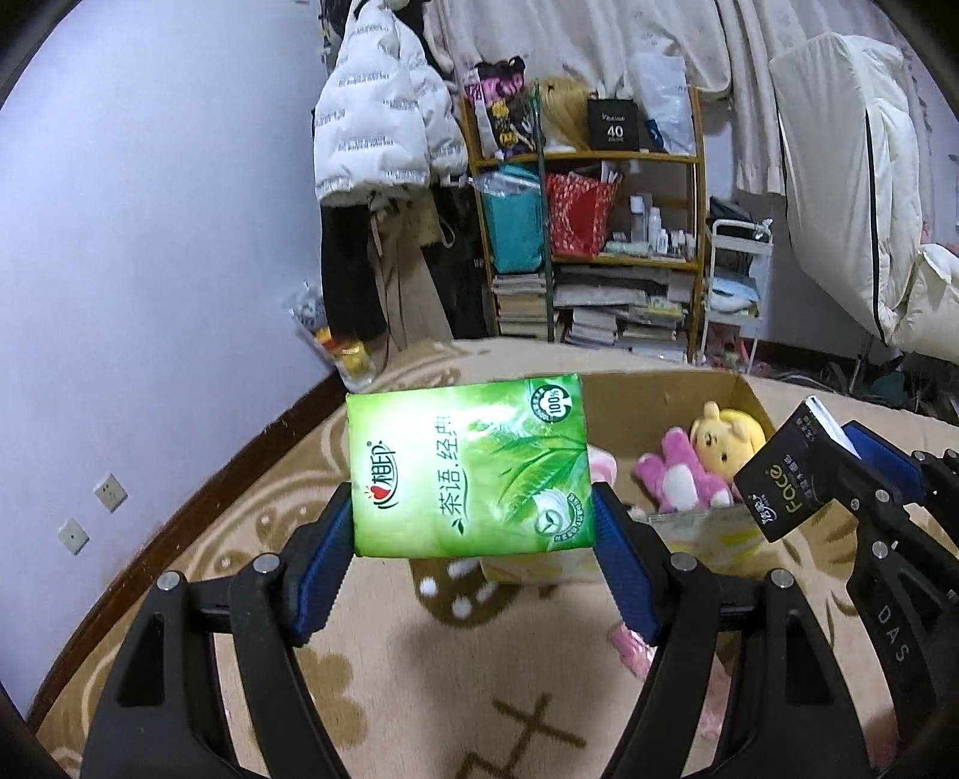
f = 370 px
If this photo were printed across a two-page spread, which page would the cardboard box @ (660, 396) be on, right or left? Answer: right
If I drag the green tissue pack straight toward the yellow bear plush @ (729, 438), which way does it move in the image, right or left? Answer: right
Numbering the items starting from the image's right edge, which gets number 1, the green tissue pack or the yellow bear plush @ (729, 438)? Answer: the yellow bear plush
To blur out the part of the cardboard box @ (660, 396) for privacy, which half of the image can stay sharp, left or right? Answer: left
